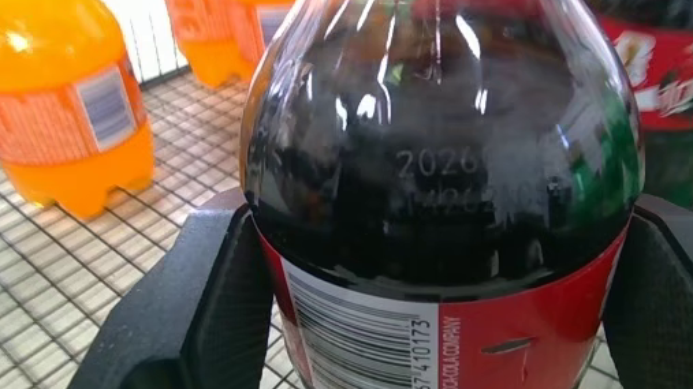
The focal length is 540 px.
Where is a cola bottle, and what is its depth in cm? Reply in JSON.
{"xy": [438, 250], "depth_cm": 6.2}
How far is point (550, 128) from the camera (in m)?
0.06
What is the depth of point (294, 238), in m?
0.07
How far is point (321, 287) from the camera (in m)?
0.07
